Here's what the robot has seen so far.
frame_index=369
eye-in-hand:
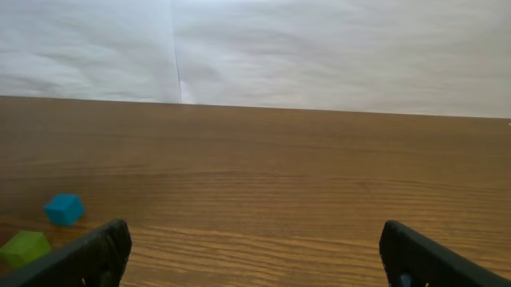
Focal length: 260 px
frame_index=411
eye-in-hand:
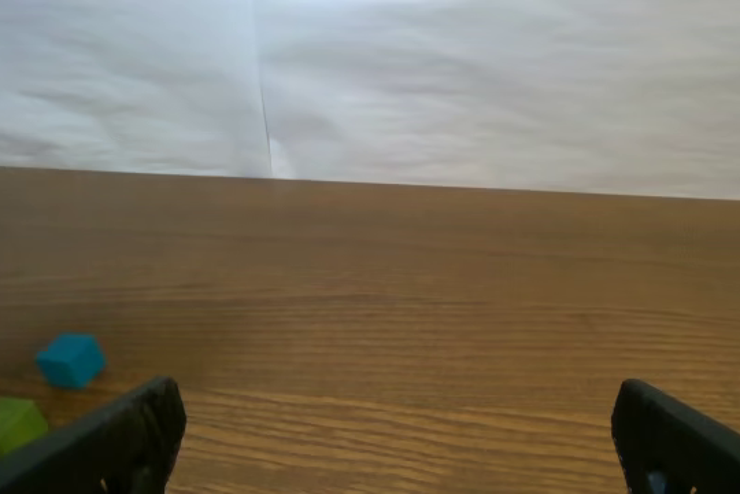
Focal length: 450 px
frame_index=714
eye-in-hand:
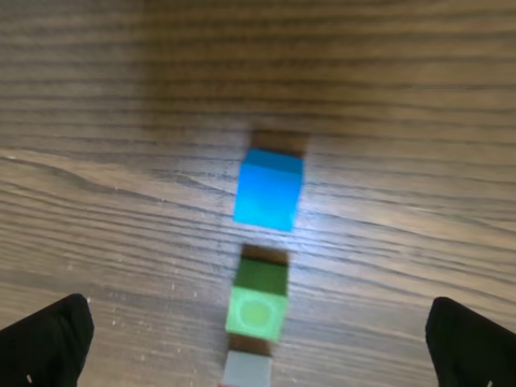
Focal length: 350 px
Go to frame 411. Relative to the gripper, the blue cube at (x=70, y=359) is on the left.
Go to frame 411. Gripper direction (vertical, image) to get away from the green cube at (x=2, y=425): up.
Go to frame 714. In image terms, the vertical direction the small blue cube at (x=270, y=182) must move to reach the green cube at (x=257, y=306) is down.
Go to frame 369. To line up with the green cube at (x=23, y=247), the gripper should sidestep left.
